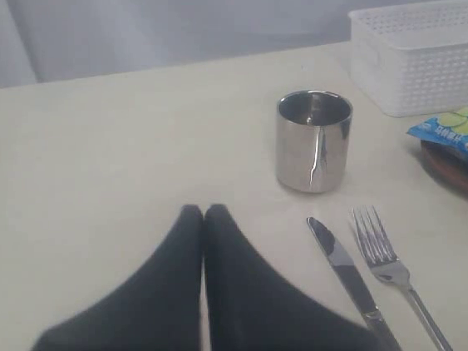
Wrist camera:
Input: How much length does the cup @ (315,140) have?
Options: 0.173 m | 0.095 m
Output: 0.095 m
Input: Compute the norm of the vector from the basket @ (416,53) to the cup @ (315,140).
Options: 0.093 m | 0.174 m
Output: 0.174 m
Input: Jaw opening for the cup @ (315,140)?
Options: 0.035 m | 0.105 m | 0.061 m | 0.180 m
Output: 0.061 m
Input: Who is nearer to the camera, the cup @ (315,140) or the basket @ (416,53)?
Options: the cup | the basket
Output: the cup
